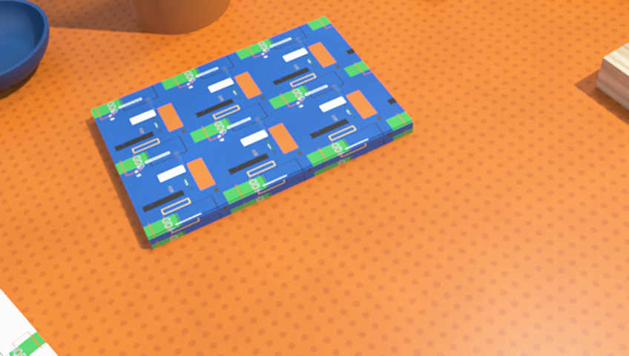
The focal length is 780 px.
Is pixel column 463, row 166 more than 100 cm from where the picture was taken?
no
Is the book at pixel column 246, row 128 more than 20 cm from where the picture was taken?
yes
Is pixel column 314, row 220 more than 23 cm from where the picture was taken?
yes
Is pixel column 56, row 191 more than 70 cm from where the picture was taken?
no
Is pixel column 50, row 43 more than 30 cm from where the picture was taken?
yes
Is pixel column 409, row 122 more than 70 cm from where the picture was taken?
no
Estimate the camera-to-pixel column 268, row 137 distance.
about 48.6 cm
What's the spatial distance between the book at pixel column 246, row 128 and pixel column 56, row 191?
about 12.6 cm
